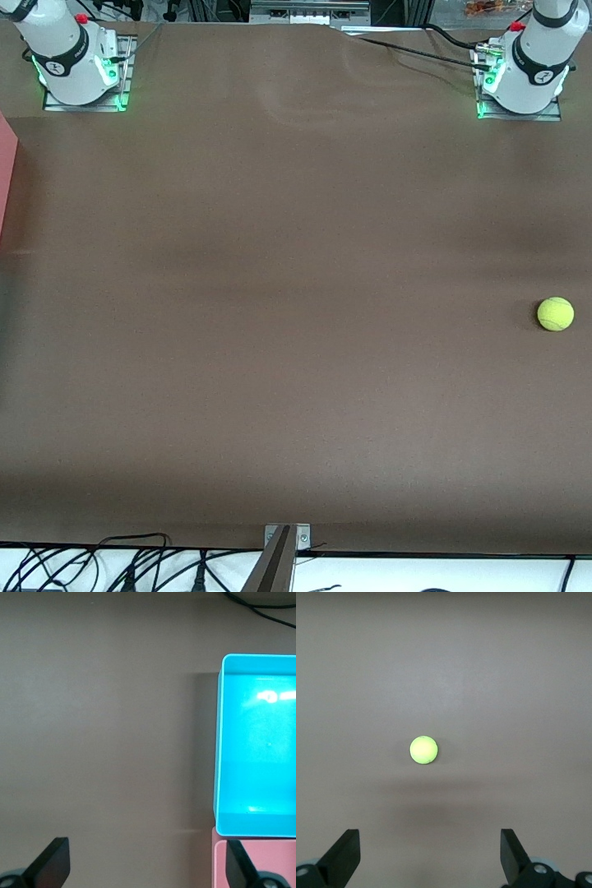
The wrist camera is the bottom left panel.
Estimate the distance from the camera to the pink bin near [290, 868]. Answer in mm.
The pink bin near [290, 868] sits about 552 mm away.

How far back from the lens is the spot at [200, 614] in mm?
About 554 mm from the camera.

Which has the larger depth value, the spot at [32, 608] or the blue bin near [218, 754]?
The spot at [32, 608] is further away.

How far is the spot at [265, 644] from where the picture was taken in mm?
Approximately 543 mm.

